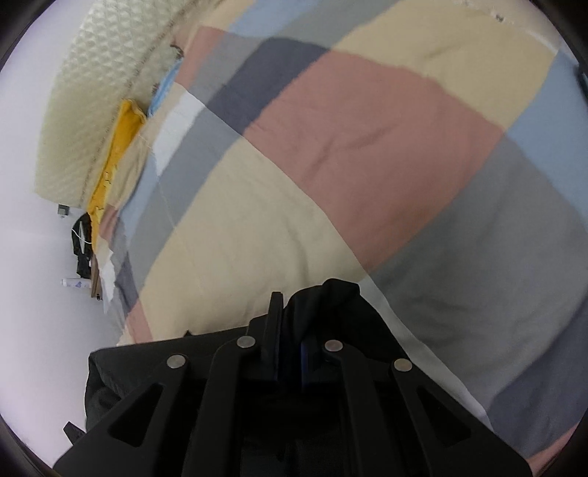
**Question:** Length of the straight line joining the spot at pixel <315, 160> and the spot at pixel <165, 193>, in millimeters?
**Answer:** They're about 326 millimeters apart.

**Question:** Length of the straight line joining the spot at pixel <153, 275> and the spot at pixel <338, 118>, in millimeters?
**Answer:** They're about 424 millimeters apart.

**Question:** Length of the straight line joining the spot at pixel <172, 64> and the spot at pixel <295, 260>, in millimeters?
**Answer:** They're about 856 millimeters apart.

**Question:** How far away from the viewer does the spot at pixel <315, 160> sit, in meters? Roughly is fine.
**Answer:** Roughly 0.21 meters from the viewpoint.

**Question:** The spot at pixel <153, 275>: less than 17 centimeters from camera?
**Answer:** Nope.

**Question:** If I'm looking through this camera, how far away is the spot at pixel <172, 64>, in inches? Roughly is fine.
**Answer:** Maybe 21 inches.

